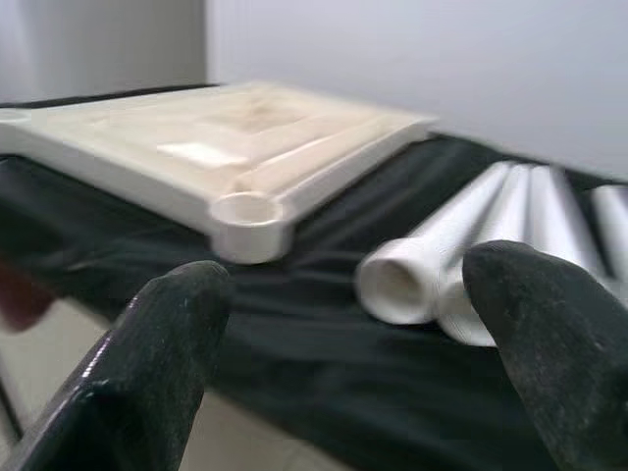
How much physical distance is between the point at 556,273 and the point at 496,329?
20 millimetres

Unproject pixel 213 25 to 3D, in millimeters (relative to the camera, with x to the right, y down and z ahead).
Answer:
(-221, -464, 887)

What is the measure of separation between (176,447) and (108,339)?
0.023 meters

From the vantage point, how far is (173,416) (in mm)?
66

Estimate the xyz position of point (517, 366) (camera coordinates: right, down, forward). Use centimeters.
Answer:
(4.1, 2.7, 7.8)

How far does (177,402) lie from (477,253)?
71 mm

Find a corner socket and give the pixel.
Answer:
[246, 211]

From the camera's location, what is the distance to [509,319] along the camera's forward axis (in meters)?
0.081

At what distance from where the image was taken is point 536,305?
7.1 cm

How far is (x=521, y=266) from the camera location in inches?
3.05

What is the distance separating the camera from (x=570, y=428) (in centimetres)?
6.5

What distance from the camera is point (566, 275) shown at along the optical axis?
7.1cm

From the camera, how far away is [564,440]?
0.066 metres

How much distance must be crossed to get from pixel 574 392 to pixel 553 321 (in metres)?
0.011

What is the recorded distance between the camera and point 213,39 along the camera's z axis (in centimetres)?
89.2
